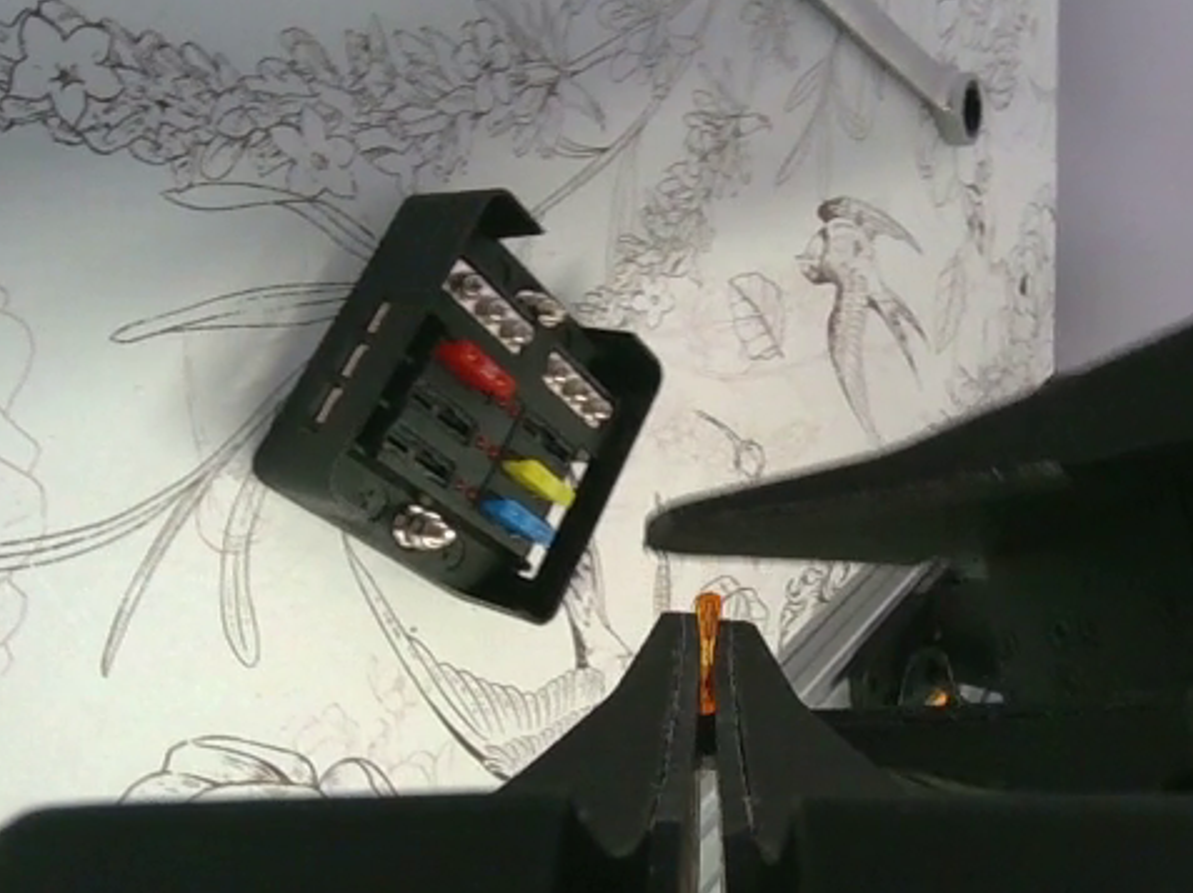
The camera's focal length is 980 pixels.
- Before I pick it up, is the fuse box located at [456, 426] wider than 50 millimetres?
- yes
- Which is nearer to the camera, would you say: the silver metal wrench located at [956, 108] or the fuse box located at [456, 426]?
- the fuse box
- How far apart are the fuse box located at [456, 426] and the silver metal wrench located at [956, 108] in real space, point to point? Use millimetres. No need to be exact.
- 358 millimetres
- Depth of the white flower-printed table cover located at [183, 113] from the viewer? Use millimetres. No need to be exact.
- 207 millimetres
